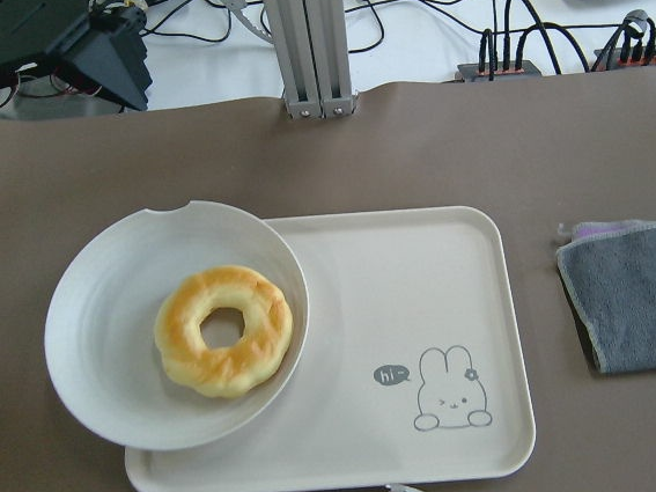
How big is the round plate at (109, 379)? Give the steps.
Physical span ≈ 19.7 cm
Edge pixels: (45, 349), (308, 304)
Span in the image = √((308 - 45)² + (349 - 304)²) = 267 px
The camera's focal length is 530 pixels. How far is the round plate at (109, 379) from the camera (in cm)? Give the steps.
Distance = focal length × physical span / span in the image = 530 × 19.7 / 267 = 39.1 cm
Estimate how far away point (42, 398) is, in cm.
43.0
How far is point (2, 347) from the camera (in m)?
0.45
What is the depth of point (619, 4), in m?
0.73
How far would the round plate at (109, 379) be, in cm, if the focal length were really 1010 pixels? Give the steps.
Distance = focal length × physical span / span in the image = 1010 × 19.7 / 267 = 74.5 cm
